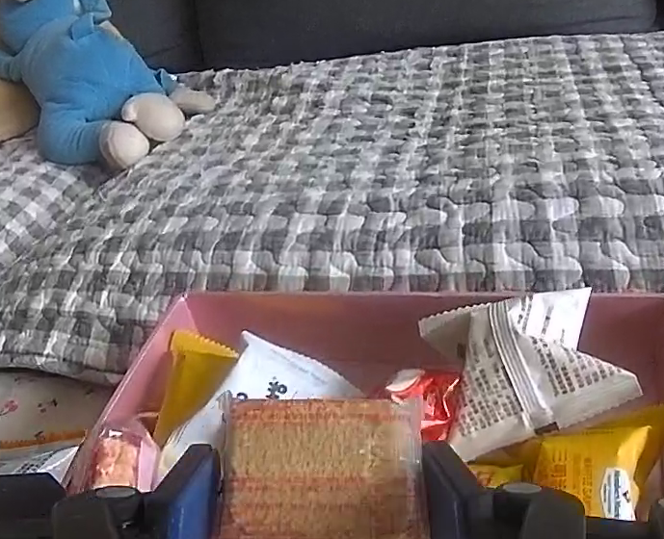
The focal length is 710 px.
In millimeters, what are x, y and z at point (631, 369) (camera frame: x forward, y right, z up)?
(310, 139, -45)

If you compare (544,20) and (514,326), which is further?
(544,20)

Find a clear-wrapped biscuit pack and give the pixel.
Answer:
(319, 506)

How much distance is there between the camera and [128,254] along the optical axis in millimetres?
463

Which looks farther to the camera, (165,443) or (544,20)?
(544,20)

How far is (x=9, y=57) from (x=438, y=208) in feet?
2.046

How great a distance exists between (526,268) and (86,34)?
563 millimetres

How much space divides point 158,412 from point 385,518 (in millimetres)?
242

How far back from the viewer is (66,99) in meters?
0.704

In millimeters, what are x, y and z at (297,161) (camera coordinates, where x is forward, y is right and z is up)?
(534, -26, 81)

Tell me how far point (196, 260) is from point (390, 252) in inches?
4.84

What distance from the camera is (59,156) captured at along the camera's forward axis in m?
0.687

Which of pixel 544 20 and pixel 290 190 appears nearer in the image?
pixel 290 190

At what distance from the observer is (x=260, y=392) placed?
0.296 meters

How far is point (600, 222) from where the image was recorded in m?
0.364

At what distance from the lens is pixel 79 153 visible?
2.238 feet

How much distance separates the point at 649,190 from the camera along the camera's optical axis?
373 millimetres

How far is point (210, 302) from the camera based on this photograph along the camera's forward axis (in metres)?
0.372
